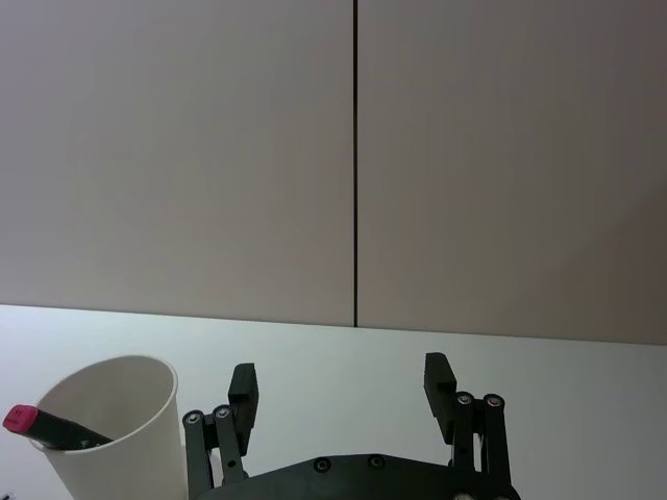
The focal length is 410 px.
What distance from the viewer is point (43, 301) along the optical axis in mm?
593

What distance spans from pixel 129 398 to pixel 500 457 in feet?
0.95

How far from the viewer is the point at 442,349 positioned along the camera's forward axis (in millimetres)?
494

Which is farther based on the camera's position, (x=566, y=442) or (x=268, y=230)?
(x=268, y=230)

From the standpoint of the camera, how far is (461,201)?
0.45 m

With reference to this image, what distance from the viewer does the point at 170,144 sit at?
46.5cm

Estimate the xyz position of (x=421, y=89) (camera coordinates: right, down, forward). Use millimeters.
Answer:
(89, -159, 403)

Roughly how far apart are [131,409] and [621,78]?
1.669ft

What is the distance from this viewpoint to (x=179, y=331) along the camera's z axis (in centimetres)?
53.6

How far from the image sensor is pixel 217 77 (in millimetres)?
427

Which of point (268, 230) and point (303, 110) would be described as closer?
point (303, 110)

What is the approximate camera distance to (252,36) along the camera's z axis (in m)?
0.41

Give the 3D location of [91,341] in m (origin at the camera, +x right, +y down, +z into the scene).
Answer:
(-0.307, 0.116, 0.521)

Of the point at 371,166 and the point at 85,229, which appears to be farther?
the point at 85,229

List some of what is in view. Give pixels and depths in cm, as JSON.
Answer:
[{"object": "cup", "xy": [127, 464], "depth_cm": 25.7}]

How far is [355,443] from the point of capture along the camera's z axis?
378mm

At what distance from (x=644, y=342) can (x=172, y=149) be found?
0.60 m

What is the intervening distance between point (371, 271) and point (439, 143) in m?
0.17
